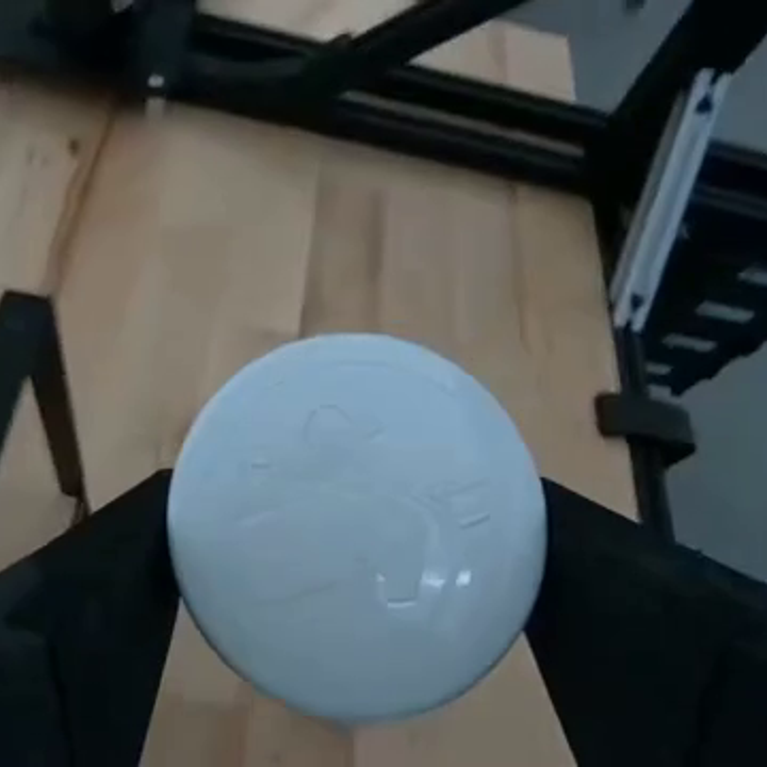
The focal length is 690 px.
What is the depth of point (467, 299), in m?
0.421
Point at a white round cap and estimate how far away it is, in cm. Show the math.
Pixel: (358, 503)
Endpoints: (356, 335), (356, 721)
Apparent size = 721 - 335 = 386 px
Physical size ≈ 4.9 cm
Depth = focal length · physical size / apparent size = 690 · 4.9 / 386 = 8.8 cm
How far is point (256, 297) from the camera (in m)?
0.393
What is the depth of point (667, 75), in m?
0.410
